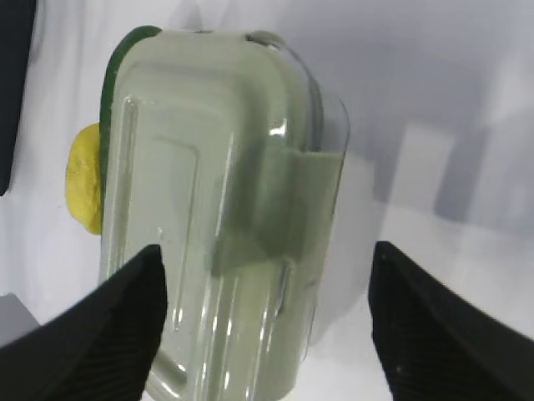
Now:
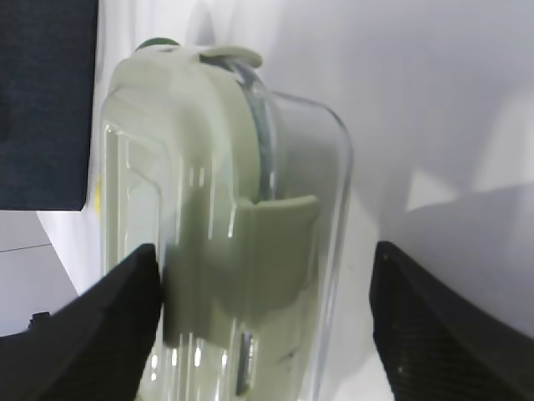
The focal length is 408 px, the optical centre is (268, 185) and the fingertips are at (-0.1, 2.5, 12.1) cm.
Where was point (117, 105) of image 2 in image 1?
[143, 78]
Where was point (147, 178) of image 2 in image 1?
[180, 143]
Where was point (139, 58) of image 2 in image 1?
[168, 38]
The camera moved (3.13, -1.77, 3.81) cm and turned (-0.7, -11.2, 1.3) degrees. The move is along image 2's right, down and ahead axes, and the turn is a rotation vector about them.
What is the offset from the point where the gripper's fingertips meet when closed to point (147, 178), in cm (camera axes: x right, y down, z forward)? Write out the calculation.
Same point in image 1: (180, 143)
Lens distortion: small
Corrected for the turn = (180, 143) rotated by (0.7, 11.2, -1.3) degrees = (260, 140)
Shift in x = 260 - 147 = 113 px
Pixels from centre = 260 - 268 = -8 px
Depth = (focal length * move right - pixels from centre * move ahead) / shift = (408 * 3.13 - (-8) * 3.81) / 113 = (1277.04 - (-30.48)) / 113 = 1307.52 / 113 = 11.6 cm
Right of the camera = (x - centre x) * depth / focal length = (147 - 268) * 11.6 / 408 = -3.4 cm
Down from the camera = (y - centre y) * depth / focal length = (178 - 185) * 11.6 / 408 = -0.2 cm
From the fingertips = (right, down, depth) - fingertips = (-3.4, -0.2, 11.6) - (-0.1, 2.5, 12.1) = (-3.3, -2.7, -0.5) cm
Between the fingers? no
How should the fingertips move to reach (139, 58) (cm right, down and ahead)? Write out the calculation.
Same point in image 1: (168, 38)
Lens distortion: small
Corrected for the turn = (168, 38) rotated by (0.7, 11.2, -1.3) degrees = (246, 38)
Shift in x = 246 - 139 = 107 px
Pixels from centre = 246 - 268 = -22 px
Depth = (focal length * move right - pixels from centre * move ahead) / shift = (408 * 3.13 - (-22) * 3.81) / 107 = (1277.04 - (-83.82)) / 107 = 1360.86 / 107 = 12.7 cm
Right of the camera = (x - centre x) * depth / focal length = (139 - 268) * 12.7 / 408 = -4.0 cm
Down from the camera = (y - centre y) * depth / focal length = (58 - 185) * 12.7 / 408 = -4.0 cm
From the fingertips = (right, down, depth) - fingertips = (-4.0, -4.0, 12.7) - (-0.1, 2.5, 12.1) = (-3.9, -6.5, 0.6) cm
Between the fingers? no
